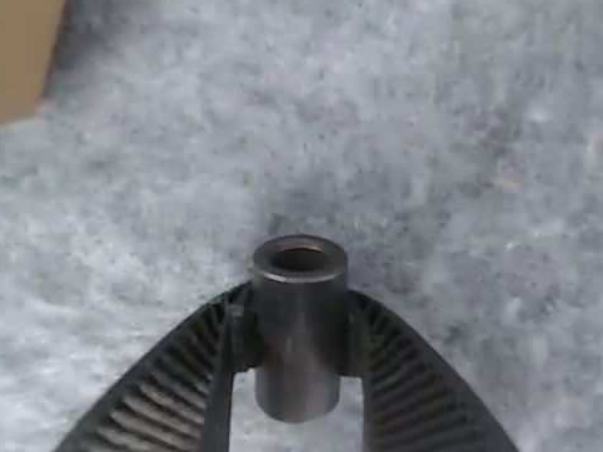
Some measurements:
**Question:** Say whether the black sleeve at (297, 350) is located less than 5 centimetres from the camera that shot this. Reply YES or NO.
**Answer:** NO

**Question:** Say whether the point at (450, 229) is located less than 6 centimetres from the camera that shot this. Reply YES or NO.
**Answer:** NO

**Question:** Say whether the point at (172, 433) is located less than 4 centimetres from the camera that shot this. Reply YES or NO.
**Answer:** NO

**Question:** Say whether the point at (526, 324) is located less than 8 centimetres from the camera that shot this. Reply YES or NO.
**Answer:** NO

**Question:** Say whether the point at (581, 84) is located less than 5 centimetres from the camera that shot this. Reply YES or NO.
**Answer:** NO

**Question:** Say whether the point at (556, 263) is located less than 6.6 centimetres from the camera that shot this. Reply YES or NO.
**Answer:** NO

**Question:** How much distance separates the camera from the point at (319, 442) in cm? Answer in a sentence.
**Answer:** The point at (319, 442) sits about 13.2 centimetres away.

